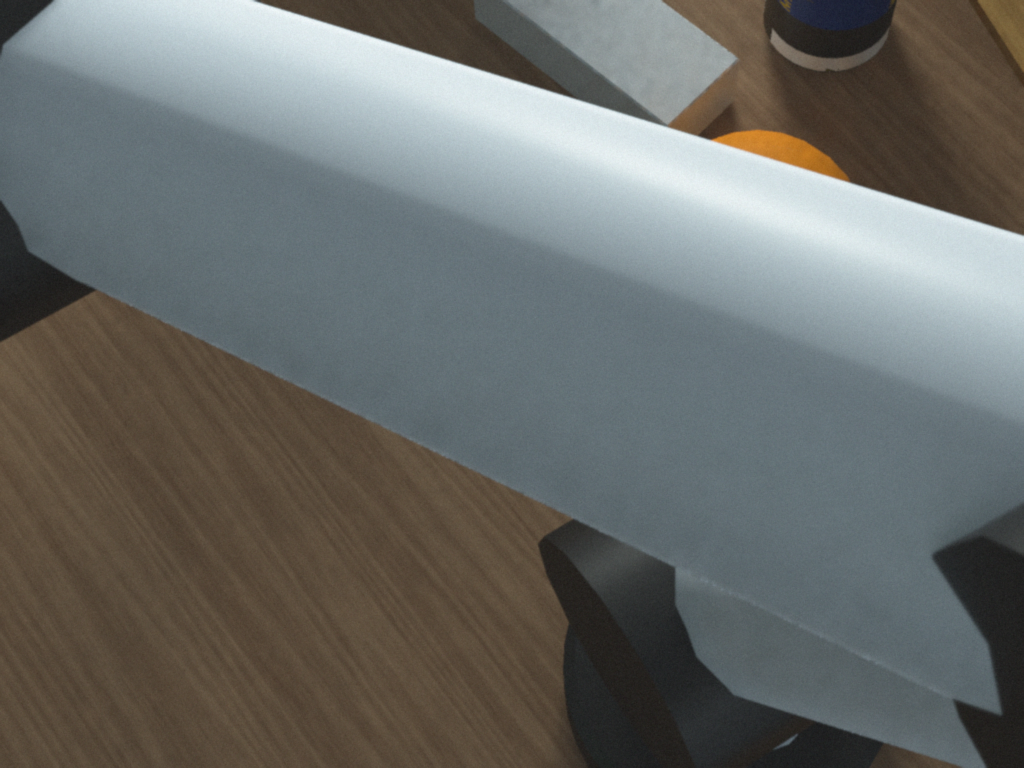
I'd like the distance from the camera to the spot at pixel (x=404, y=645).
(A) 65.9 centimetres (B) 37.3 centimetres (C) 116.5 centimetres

A

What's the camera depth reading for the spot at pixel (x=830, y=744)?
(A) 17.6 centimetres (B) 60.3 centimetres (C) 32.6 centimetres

B

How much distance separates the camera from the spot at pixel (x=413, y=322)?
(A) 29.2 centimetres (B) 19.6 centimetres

A

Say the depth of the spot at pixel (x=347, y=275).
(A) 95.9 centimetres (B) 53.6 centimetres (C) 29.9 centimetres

C

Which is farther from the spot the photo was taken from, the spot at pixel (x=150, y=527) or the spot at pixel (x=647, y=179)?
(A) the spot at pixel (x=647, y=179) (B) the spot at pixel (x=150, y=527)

B

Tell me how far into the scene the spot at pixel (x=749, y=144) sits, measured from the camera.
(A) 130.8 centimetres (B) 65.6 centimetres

B

